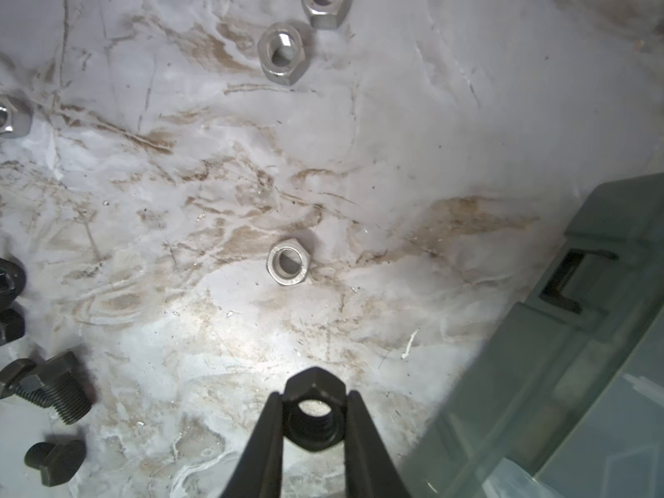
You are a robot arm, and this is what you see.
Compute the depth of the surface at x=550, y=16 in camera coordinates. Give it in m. 0.148
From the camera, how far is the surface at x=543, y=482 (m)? 0.162
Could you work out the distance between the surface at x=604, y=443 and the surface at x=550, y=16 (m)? 0.200
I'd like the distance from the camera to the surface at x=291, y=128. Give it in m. 0.160
